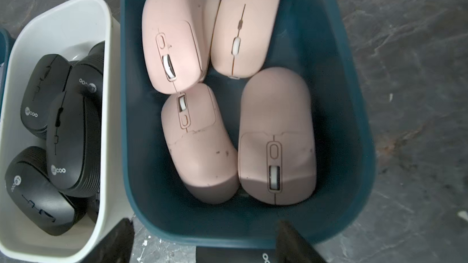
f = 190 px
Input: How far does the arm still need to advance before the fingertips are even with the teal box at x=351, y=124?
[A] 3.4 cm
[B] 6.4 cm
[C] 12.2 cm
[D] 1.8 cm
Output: [A] 3.4 cm
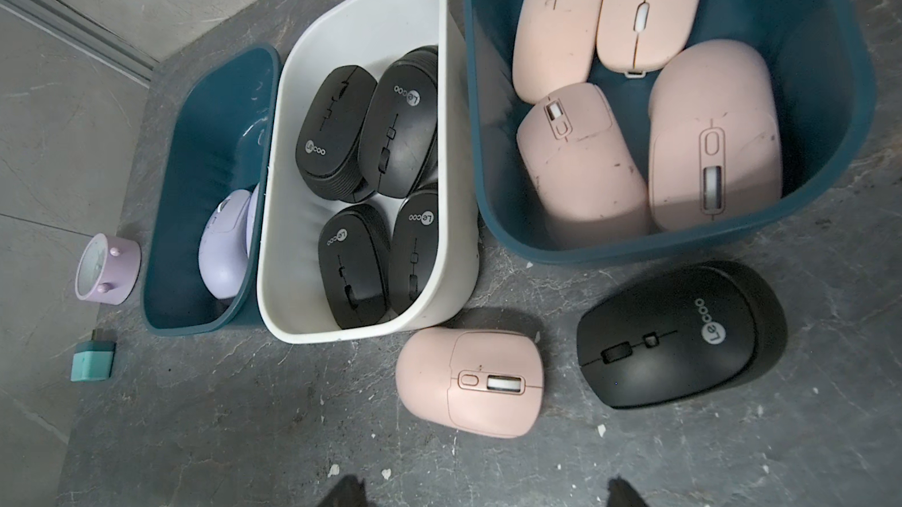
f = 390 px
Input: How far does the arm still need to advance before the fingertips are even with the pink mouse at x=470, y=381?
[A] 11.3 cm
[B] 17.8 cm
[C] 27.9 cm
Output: [A] 11.3 cm
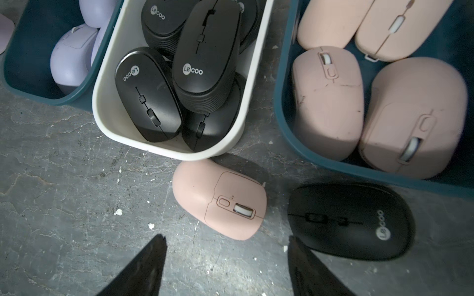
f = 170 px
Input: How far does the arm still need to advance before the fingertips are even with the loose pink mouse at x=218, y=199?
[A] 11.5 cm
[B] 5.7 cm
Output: [B] 5.7 cm
